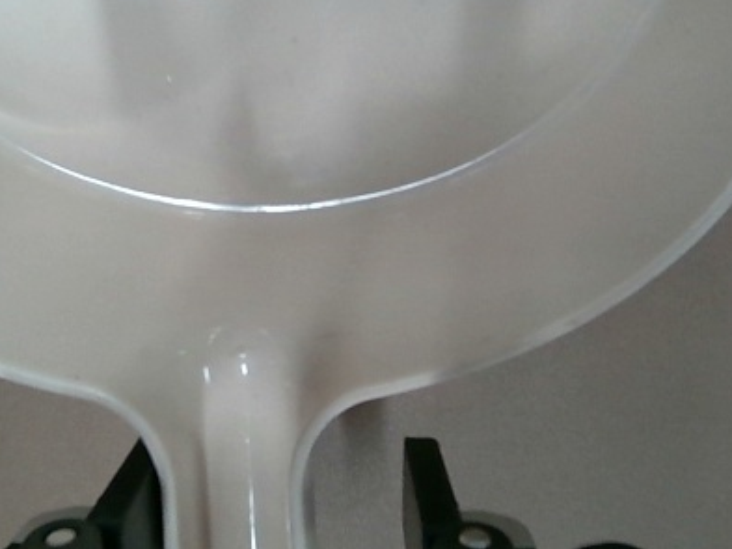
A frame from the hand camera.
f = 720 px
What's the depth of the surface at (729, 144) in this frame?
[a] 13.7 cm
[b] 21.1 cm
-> a
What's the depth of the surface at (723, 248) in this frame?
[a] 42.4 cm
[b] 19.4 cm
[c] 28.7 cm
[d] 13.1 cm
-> b
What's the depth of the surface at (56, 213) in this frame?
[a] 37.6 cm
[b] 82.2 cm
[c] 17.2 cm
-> c
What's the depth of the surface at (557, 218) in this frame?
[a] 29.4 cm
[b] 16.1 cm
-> b
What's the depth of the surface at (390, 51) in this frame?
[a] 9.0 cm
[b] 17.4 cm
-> b
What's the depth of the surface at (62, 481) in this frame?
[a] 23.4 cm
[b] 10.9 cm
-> a
